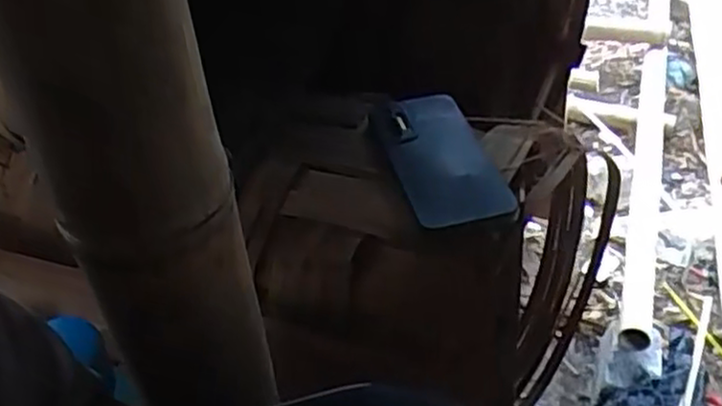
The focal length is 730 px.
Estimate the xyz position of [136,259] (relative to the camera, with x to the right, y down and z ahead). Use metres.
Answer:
(-0.102, 0.025, 0.334)

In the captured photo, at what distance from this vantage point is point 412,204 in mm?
554

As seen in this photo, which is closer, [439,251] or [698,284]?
[439,251]

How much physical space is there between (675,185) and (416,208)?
76.78 inches

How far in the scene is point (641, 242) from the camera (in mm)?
2036

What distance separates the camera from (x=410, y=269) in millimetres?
552

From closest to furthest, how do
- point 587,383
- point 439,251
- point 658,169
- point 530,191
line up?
point 439,251
point 530,191
point 587,383
point 658,169

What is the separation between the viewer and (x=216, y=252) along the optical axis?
36.0 centimetres

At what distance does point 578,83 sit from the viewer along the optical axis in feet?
9.152

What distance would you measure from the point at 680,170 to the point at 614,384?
1.078 metres

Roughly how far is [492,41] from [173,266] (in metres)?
0.709

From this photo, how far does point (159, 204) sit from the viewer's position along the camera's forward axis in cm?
32.3

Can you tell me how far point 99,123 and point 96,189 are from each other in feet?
0.110

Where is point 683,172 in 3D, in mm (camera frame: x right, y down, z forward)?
(1026, -96, 2338)

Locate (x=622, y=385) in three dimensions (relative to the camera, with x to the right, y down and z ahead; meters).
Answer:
(0.536, 0.373, 1.502)

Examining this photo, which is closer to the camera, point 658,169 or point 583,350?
point 583,350

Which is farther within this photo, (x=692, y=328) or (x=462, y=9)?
(x=692, y=328)

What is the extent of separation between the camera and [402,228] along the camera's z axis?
0.550 metres

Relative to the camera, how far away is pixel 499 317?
1.842 ft

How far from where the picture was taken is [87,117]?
292mm

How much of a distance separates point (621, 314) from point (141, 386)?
1622 mm

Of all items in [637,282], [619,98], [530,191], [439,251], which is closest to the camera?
[439,251]

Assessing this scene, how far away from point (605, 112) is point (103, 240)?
246.7cm
